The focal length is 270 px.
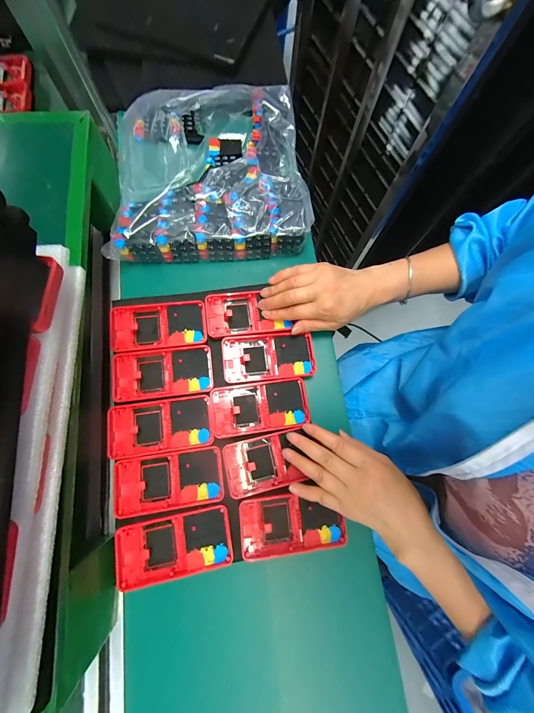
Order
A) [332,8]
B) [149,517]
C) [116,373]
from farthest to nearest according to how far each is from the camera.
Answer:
[332,8] → [116,373] → [149,517]

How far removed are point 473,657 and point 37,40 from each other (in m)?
0.851

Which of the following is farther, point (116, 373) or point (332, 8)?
point (332, 8)

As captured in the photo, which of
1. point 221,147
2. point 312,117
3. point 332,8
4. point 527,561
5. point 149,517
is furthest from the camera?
point 312,117

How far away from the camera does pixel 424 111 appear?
0.427 meters

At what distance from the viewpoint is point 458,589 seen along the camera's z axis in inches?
10.64

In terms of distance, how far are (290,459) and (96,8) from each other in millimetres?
852

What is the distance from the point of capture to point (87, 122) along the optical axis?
0.331 metres

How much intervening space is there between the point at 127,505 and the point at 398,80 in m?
0.746

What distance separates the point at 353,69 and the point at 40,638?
874 mm

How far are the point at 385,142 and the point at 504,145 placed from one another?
23.5 cm

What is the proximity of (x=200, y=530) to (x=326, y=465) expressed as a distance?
0.534ft

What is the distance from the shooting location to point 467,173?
1.879ft

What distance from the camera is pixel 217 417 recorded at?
341 millimetres

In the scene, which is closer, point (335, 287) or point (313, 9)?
point (335, 287)

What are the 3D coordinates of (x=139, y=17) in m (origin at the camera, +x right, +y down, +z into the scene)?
(-0.224, -0.593, 0.472)

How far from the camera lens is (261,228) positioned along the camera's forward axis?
1.250ft

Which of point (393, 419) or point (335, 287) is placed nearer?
point (335, 287)

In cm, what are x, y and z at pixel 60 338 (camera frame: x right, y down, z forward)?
(-17.1, -1.5, 22.3)

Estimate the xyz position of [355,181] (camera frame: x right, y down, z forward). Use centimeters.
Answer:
(21.0, -41.4, 63.8)

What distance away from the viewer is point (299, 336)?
37.7cm

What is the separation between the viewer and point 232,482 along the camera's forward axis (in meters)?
0.323

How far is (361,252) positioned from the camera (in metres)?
0.665
